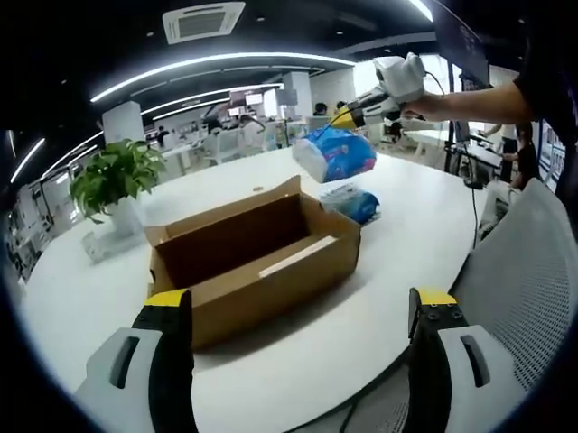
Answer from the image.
Now find how far the cardboard box at (253, 257) is from the point at (201, 119). Answer in cm. Round it. Answer: About 687cm.
What's farther from the viewpoint: the point at (387, 265) or the cardboard box at (253, 257)? Answer: The cardboard box at (253, 257).
depth from camera for the point at (201, 119)
Answer in cm. Round it. Answer: About 551cm.
Looking at this photo, what's the depth of the point at (330, 363) (cm)? Round it. Answer: About 17cm.
Nearer to camera: the point at (203, 218), or the point at (360, 58)? Answer: The point at (203, 218).
